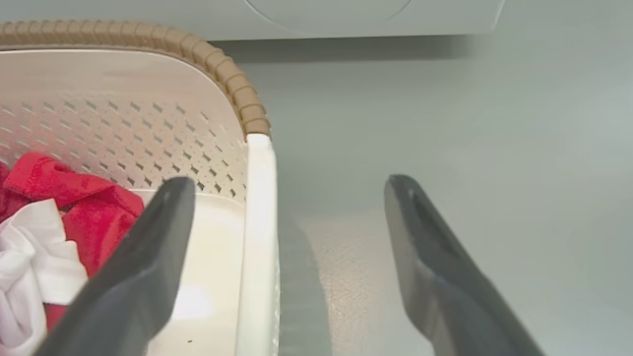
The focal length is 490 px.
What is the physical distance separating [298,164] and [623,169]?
0.229 metres

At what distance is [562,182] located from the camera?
339 millimetres

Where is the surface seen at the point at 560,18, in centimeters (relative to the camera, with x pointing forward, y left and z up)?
(39.6, -19.9, 13.1)

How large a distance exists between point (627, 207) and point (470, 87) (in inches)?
5.45

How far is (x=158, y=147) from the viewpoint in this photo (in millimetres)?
285

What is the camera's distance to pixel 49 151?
0.959 feet

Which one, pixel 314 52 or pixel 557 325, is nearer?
pixel 557 325

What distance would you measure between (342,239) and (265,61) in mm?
170

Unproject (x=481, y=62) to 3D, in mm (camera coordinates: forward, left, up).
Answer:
(387, -131, 92)

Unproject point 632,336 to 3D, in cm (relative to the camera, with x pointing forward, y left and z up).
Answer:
(29.3, -19.1, -9.6)

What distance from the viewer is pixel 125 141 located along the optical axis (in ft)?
0.932

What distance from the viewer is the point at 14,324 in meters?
0.230

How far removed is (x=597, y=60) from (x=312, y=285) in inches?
10.99

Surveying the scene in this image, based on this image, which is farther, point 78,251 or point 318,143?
point 318,143

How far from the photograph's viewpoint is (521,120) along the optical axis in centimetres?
36.2

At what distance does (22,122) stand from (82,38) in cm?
8.2

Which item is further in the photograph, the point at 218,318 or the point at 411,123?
the point at 411,123

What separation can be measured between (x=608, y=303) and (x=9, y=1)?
429 millimetres

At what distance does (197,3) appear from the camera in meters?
0.302

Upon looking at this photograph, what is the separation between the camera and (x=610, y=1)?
0.399 m

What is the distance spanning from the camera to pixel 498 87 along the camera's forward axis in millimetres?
376
